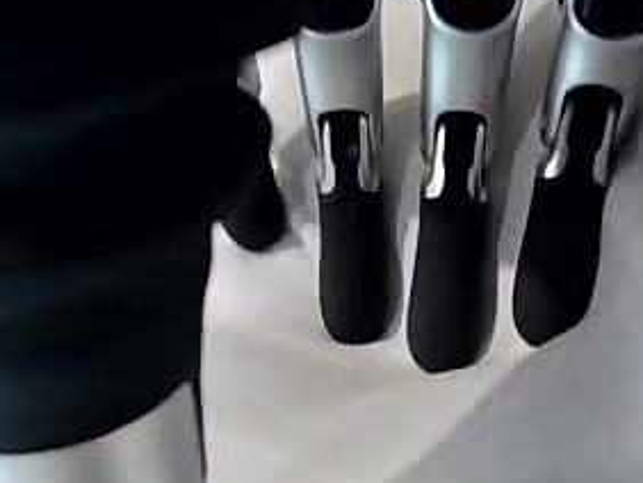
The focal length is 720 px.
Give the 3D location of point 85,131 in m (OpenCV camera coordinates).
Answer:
(-0.018, -0.008, 0.060)

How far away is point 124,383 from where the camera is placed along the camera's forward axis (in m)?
0.082

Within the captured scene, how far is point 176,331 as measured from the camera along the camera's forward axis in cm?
8.5

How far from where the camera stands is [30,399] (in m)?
0.075

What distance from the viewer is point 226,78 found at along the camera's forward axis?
0.214 feet

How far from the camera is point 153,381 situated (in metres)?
0.083

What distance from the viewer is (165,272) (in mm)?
72

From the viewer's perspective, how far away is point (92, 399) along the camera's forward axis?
8.0cm

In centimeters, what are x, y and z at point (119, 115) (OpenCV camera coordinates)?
(-1.6, -1.0, 6.1)

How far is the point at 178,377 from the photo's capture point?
85 millimetres

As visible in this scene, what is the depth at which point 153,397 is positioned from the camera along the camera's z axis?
3.27 inches
